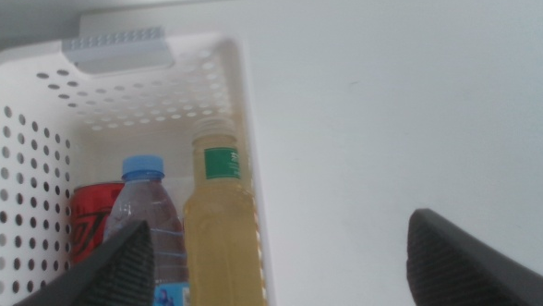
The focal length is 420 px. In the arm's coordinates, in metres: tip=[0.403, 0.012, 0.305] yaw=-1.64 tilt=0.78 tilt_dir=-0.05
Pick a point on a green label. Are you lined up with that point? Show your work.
Green label: at (223, 163)
Going straight down, the gripper lands at: (292, 291)
Error right in the picture ≈ -0.051 m
Error up in the picture ≈ 0.098 m
Picture right, in the arm's axes = (cos(yaw), sin(yaw)) = (cos(-1.64), sin(-1.64)) = (-0.069, -0.998)
Picture up, in the arm's axes = (-sin(yaw), cos(yaw)) = (0.998, -0.069)
Move = error right × picture right + error up × picture up = -0.051 × (-0.069, -0.998) + 0.098 × (0.998, -0.069) = (0.101, 0.044) m
Goal = tip + move = (0.403, 0.012) + (0.101, 0.044) = (0.504, 0.056) m
Length of the move = √(0.101² + 0.044²) = 0.110 m
Lined up (within 0.02 m)? 0.110 ≥ 0.02, so no
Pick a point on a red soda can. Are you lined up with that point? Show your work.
Red soda can: at (91, 223)
Going straight down, the gripper lands at: (292, 291)
Error right in the picture ≈ -0.158 m
Error up in the picture ≈ 0.055 m
Picture right, in the arm's axes = (cos(yaw), sin(yaw)) = (cos(-1.64), sin(-1.64)) = (-0.069, -0.998)
Picture up, in the arm's axes = (-sin(yaw), cos(yaw)) = (0.998, -0.069)
Move = error right × picture right + error up × picture up = -0.158 × (-0.069, -0.998) + 0.055 × (0.998, -0.069) = (0.066, 0.154) m
Goal = tip + move = (0.403, 0.012) + (0.066, 0.154) = (0.469, 0.166) m
Length of the move = √(0.066² + 0.154²) = 0.168 m
Lined up (within 0.02 m)? 0.168 ≥ 0.02, so no
